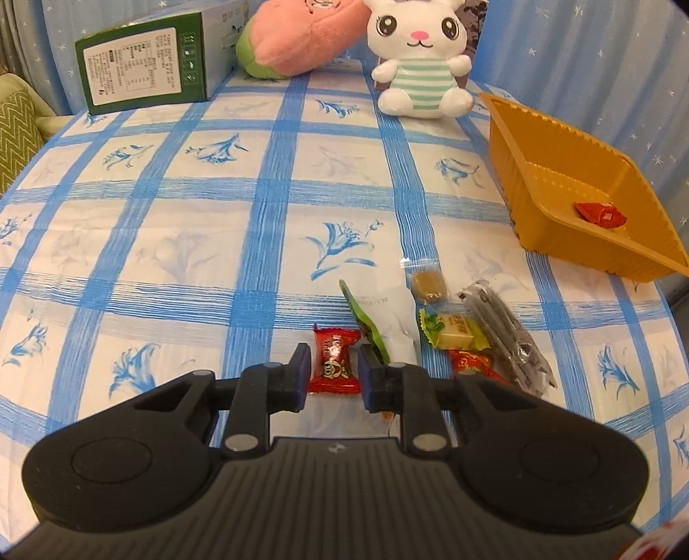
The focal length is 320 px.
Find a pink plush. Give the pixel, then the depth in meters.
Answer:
(297,38), 0.334 meters

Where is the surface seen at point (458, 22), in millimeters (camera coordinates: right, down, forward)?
(147, -302, 279)

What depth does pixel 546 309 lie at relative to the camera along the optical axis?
22.1cm

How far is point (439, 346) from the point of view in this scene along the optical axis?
0.608ft

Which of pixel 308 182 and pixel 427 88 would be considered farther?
pixel 427 88

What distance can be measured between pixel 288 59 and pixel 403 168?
230 mm

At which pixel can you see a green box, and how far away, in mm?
(138, 77), 308 mm

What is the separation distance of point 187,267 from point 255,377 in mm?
149

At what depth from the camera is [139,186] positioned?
0.25 meters

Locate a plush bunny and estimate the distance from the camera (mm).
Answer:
[420,64], 311 mm

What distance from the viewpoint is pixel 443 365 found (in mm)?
189

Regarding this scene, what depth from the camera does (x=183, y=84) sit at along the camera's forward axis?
33.0cm

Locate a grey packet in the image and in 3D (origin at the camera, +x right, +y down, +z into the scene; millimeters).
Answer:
[504, 340], at (98, 39, 168)

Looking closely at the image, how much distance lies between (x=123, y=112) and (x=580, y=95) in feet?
2.90

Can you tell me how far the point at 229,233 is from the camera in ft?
0.76

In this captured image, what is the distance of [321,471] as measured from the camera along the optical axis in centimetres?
5.2

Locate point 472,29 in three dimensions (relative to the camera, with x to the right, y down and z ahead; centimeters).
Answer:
(18.8, -33.7, 32.1)

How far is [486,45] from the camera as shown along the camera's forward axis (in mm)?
504

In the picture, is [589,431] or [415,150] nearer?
[589,431]

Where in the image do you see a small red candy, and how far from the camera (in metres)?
[333,359], 0.169 metres

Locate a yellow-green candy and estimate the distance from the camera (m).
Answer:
(452, 331), 0.184 m

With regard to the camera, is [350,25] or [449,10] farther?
[350,25]

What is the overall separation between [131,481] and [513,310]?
24.8cm
